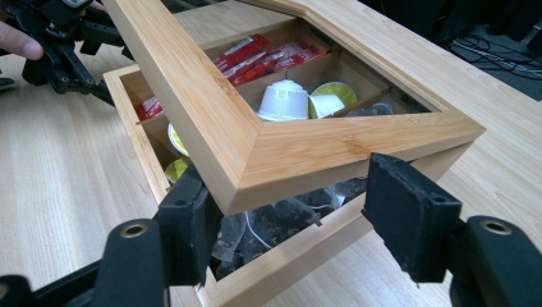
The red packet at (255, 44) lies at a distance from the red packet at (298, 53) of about 0.053 m.
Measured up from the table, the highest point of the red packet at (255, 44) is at 0.077 m.
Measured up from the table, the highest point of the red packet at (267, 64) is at 0.074 m.
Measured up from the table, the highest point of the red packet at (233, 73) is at 0.071 m.
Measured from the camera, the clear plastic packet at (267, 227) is 0.176 m away.
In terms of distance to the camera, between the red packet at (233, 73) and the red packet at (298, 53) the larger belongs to the red packet at (298, 53).
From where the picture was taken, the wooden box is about 0.095 m away.
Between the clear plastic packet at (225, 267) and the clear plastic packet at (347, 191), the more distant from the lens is the clear plastic packet at (347, 191).
